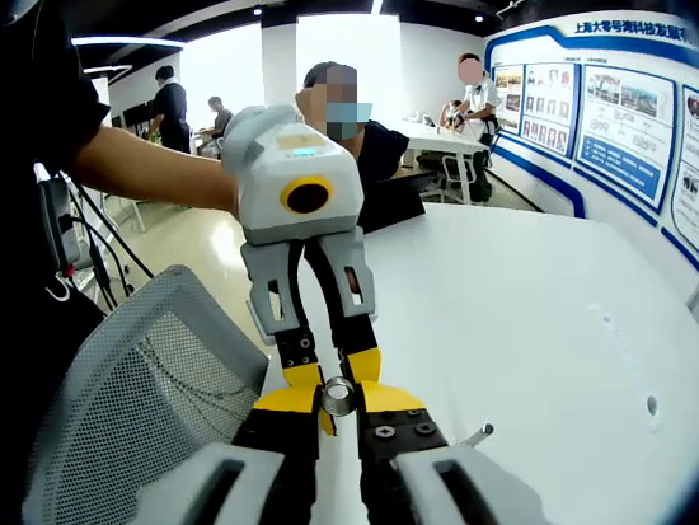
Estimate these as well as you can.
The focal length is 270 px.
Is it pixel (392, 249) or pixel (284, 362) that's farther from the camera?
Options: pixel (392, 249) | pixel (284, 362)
pixel (392, 249)
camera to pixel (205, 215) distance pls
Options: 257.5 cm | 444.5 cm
257.5 cm
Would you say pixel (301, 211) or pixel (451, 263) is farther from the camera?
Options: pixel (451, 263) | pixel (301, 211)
pixel (451, 263)
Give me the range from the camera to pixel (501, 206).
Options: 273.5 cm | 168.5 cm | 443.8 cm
273.5 cm
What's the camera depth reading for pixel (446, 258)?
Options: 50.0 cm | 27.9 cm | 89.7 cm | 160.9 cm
50.0 cm
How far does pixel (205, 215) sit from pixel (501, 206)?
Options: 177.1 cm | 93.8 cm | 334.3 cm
334.3 cm
